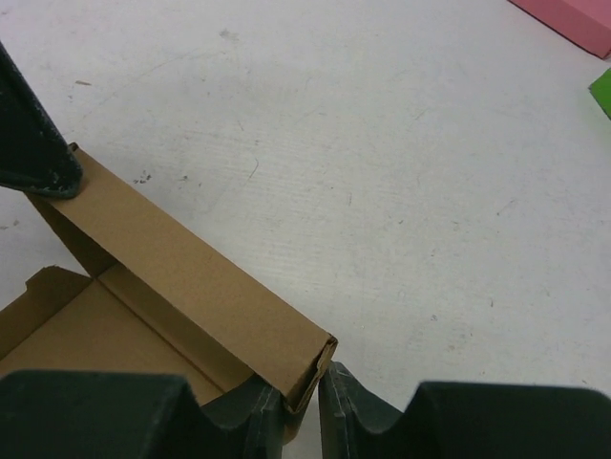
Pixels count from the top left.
Tell me the distance from the viewpoint to the spot at pixel column 395, row 112. Report lengths in cm. Digits only.
29.6
Which is nearest the camera out of the spot at pixel column 523, row 141 and the spot at pixel column 430, row 338?
spot at pixel column 430, row 338
dist the spot at pixel column 473, row 392 to the spot at pixel column 119, row 120? Report lengths in cm. Digits only.
29.3
is the spot at pixel column 162, row 343 further away than 34 centimetres from cam
Write 1 for yes and 0 for no.
0
Estimate the camera's range to the spot at pixel column 119, row 120. Report lengths in cm. Digits only.
27.0
How far into the scene is the spot at pixel column 125, row 303, counting from the camera? Report lengths in cm. Digits only.
18.9
